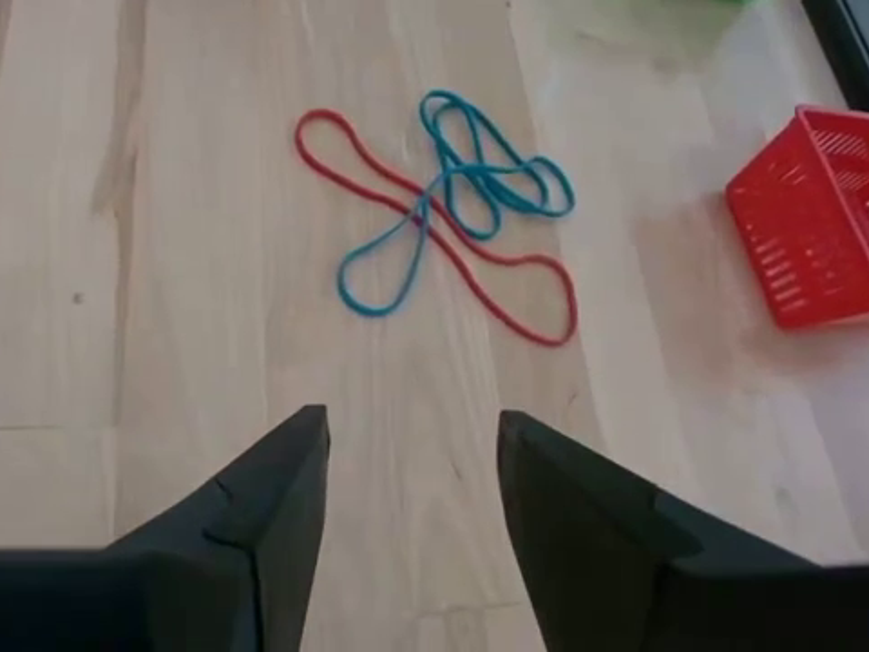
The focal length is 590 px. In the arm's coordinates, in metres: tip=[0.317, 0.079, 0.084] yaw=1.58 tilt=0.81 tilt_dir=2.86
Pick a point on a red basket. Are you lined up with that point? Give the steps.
Red basket: pixel (833, 198)
Spot straight below the gripper: (311, 494)
Gap right in the picture ≈ 0.235 m
Gap up in the picture ≈ 0.140 m
Picture right, in the arm's axes = (cos(yaw), sin(yaw)) = (cos(1.58), sin(1.58)) = (-0.009, 1.000)
Picture up, in the arm's axes = (-sin(yaw), cos(yaw)) = (-1.000, -0.009)
Move = gap right × picture right + gap up × picture up = 0.235 × (-0.009, 1.000) + 0.140 × (-1.000, -0.009) = (-0.142, 0.234) m
New position = tip + move = (0.317, 0.079) + (-0.142, 0.234) = (0.175, 0.313) m
Length of the move = √((-0.142)² + 0.234²) = 0.274 m
Lined up (within 0.02 m)? 0.274 ≥ 0.02, so no
